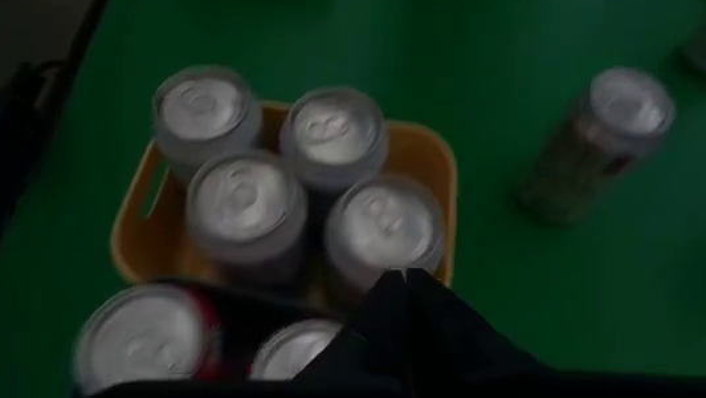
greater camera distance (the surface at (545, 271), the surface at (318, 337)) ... surface at (545, 271)
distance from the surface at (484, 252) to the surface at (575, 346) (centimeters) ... 9.9
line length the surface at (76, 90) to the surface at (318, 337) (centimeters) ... 36.8
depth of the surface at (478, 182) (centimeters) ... 39.4
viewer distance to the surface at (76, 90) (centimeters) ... 41.1
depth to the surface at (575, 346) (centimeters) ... 33.1
